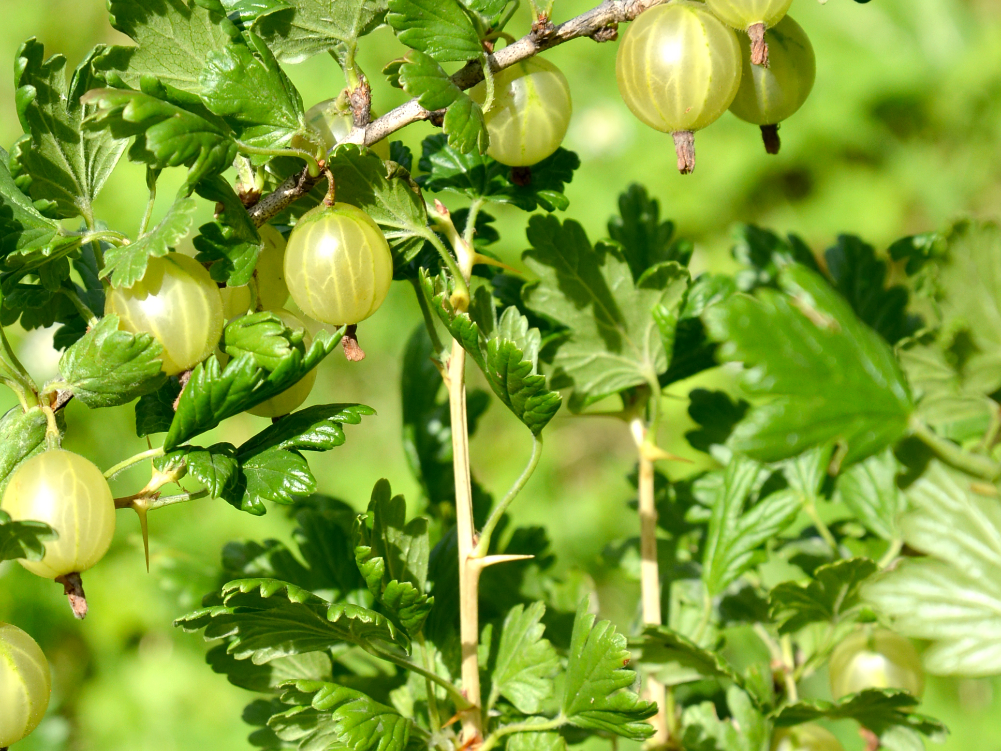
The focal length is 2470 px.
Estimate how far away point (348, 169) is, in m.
0.36
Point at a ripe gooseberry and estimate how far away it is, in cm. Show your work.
Location: (679, 69)
Endpoints: (672, 0), (685, 172)
Size in pixels = sqrt((685 - 672)^2 + (172 - 0)^2) = 172 px
Actual size: about 2.6 cm
Depth = focal length * actual size / size in pixels = 2470 * 2.6 / 172 = 37.3 cm
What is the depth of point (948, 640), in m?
0.38
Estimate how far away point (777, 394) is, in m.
0.32
